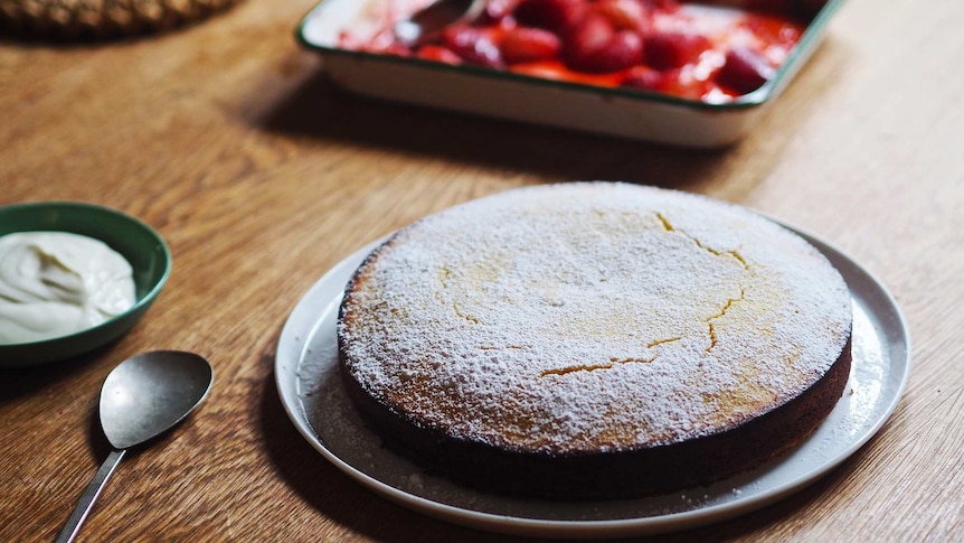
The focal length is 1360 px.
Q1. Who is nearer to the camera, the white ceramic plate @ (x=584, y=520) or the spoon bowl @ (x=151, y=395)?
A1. white ceramic plate

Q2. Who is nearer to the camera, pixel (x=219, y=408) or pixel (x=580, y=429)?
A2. pixel (x=580, y=429)

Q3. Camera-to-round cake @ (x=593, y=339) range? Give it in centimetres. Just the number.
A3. 56.3

